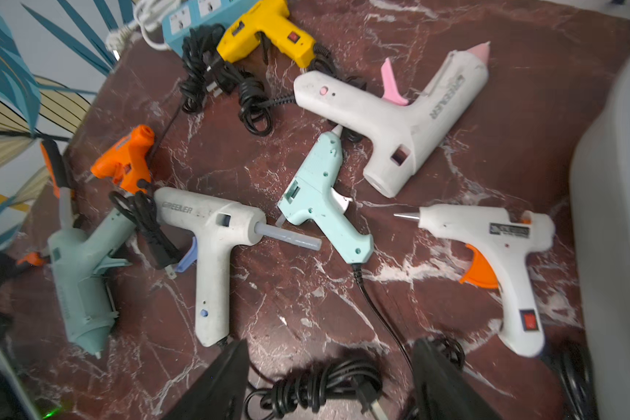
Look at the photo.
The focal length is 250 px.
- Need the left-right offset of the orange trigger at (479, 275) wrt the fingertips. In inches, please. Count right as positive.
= +5.2
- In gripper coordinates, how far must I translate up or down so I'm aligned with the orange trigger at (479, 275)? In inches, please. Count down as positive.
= +2.2
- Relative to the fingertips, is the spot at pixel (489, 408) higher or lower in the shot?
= lower
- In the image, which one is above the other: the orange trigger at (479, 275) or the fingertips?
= the orange trigger at (479, 275)
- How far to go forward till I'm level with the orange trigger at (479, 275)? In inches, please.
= 4.3
